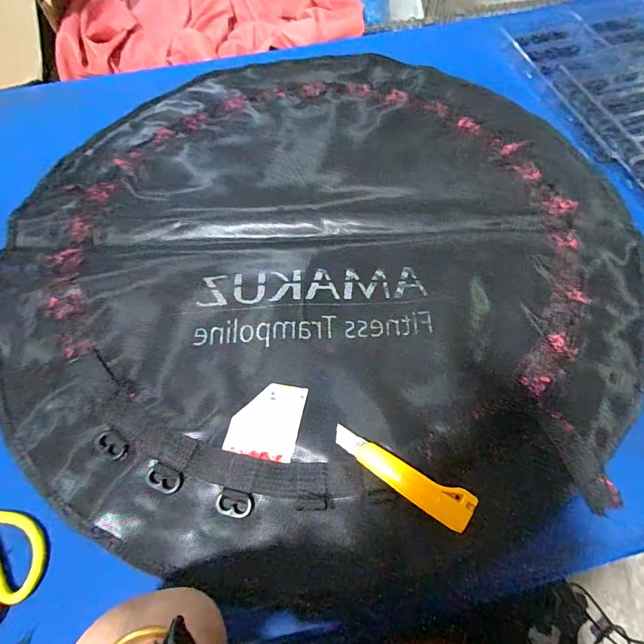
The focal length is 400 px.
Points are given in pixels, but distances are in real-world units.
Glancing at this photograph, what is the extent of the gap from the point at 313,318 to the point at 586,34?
85.1 cm

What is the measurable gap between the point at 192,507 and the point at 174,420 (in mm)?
105

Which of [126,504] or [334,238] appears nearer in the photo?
[126,504]

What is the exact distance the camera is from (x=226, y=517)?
1.374 ft

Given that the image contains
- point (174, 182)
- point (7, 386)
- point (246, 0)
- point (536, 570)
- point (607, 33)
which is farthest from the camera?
point (246, 0)

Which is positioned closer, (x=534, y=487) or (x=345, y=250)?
(x=534, y=487)

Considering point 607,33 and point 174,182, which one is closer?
point 174,182

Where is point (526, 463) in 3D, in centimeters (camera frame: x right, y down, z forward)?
(23.0, 15.8, 42.4)

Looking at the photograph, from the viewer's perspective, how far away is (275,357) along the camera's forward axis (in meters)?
0.508

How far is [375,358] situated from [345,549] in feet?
0.704

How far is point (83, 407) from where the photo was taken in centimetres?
48.2

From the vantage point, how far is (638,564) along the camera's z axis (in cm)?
94.0

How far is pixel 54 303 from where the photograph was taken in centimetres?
55.4

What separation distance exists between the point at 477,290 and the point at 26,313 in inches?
23.60

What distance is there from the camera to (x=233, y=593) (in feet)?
1.271

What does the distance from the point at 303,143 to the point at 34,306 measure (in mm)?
494

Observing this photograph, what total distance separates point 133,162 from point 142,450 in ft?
1.645

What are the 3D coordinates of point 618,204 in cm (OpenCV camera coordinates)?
(44.4, -17.4, 57.0)

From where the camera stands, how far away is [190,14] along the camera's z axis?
57.46 inches

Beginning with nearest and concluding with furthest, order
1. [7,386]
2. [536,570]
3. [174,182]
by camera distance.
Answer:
[536,570]
[7,386]
[174,182]

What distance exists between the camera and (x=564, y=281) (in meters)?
0.518

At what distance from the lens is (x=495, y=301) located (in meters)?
0.514

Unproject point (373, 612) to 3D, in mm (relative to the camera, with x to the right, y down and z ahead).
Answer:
(54, 296, 391)
